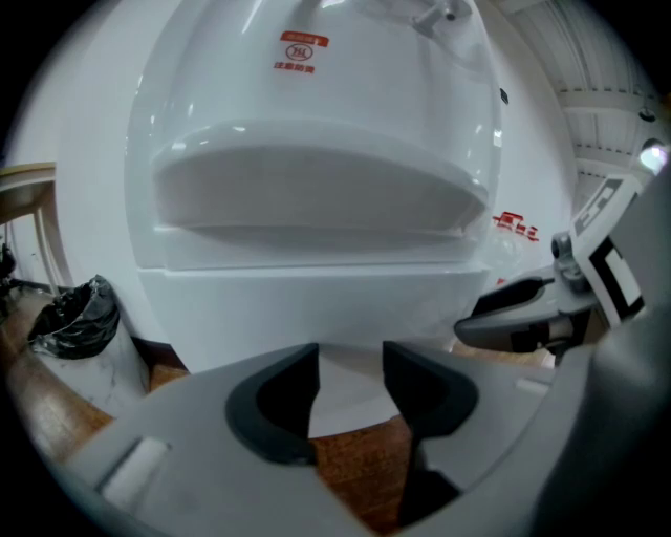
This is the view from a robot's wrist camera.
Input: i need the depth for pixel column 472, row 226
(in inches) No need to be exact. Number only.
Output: 4
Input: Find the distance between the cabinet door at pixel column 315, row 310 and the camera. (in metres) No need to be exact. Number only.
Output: 0.10
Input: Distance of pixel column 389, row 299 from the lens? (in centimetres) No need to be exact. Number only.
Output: 11
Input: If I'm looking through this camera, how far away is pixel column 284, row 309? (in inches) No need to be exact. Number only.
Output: 4
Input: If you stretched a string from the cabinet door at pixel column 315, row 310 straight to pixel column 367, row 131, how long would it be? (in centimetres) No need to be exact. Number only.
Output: 13
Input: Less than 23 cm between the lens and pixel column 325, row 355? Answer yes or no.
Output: yes
